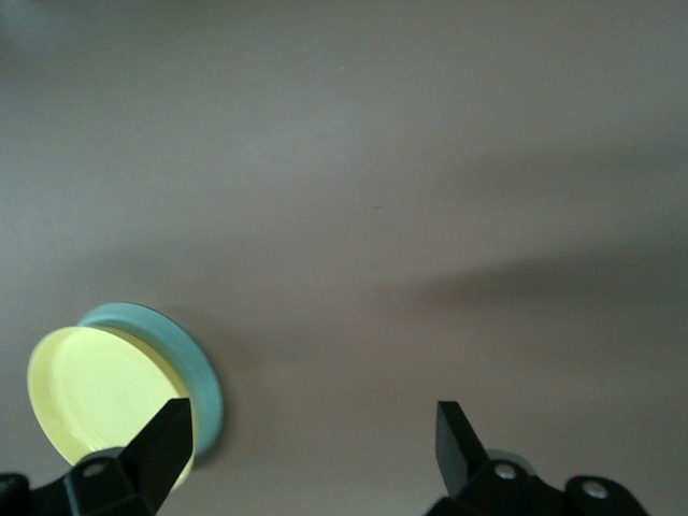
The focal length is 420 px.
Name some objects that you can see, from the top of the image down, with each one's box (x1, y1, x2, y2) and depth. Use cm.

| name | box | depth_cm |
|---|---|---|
| teal plastic lid | [78, 302, 224, 456] | 38.4 |
| yellow plastic lid | [28, 327, 189, 465] | 41.8 |

